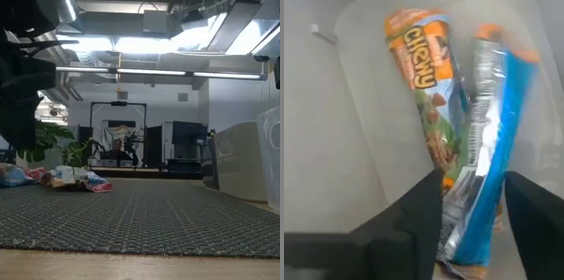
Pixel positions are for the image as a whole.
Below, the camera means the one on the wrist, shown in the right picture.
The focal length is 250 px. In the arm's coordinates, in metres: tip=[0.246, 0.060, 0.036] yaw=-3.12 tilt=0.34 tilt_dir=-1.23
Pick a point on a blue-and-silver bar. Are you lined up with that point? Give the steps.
Blue-and-silver bar: pixel (488, 148)
Going straight down, the gripper lands at: (476, 183)
Offset right in the image ~ 0.005 m
Offset up in the image ~ 0.016 m
Image right, in the arm's axes = (cos(yaw), sin(yaw)) = (cos(-3.12), sin(-3.12)) = (-1.000, -0.022)
Image up, in the arm's axes = (-sin(yaw), cos(yaw)) = (0.022, -1.000)
Move = offset right * image right + offset up * image up = 0.005 * (-1.000, -0.022) + 0.016 * (0.022, -1.000) = (-0.005, -0.016) m
Target = tip + move = (0.246, 0.060) + (-0.005, -0.016) = (0.241, 0.044) m
Distance to move = sqrt((-0.005)**2 + (-0.016)**2) = 0.017 m
Lined up (within 0.02 m)? 0.017 < 0.02, so yes
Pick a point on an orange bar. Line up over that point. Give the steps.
Orange bar: pixel (425, 85)
Going straight down, the gripper lands at: (476, 183)
Offset right in the image ~ -0.026 m
Offset up in the image ~ 0.046 m
Image right, in the arm's axes = (cos(yaw), sin(yaw)) = (cos(-3.12), sin(-3.12)) = (-1.000, -0.022)
Image up, in the arm's axes = (-sin(yaw), cos(yaw)) = (0.022, -1.000)
Move = offset right * image right + offset up * image up = -0.026 * (-1.000, -0.022) + 0.046 * (0.022, -1.000) = (0.027, -0.045) m
Target = tip + move = (0.246, 0.060) + (0.027, -0.045) = (0.273, 0.015) m
Distance to move = sqrt(0.027**2 + (-0.045)**2) = 0.052 m
Lined up already (within 0.02 m)? 0.052 >= 0.02, so no
